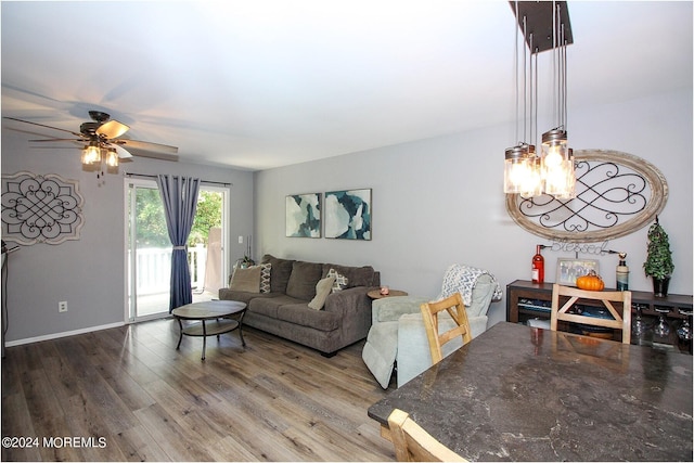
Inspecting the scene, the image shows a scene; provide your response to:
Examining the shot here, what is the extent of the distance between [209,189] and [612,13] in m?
5.44

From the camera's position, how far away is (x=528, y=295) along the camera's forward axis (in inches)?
111

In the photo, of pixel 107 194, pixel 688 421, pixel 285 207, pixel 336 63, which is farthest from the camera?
pixel 285 207

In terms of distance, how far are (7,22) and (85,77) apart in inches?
24.5

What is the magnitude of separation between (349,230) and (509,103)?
252 centimetres

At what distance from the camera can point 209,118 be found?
10.5 feet

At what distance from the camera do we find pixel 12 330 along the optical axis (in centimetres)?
376

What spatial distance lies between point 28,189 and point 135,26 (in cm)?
337

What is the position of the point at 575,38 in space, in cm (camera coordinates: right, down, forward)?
(128, -108, 185)

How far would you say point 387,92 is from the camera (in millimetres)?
2568

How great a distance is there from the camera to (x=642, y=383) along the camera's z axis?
1.28m

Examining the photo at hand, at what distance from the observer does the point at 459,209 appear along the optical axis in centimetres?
362

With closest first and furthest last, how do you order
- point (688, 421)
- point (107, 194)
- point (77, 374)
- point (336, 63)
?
1. point (688, 421)
2. point (336, 63)
3. point (77, 374)
4. point (107, 194)

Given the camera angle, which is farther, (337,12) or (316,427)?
(316,427)

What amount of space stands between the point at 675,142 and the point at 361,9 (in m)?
2.67

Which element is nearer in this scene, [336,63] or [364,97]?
[336,63]

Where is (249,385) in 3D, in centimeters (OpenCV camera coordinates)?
(-84, 133, 286)

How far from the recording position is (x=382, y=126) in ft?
11.2

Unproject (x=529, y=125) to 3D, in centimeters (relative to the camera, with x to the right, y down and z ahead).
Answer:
(176, -102, 317)

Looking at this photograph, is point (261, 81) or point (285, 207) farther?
point (285, 207)

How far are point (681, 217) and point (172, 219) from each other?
577cm

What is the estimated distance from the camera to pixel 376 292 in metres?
3.86

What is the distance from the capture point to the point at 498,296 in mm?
3070
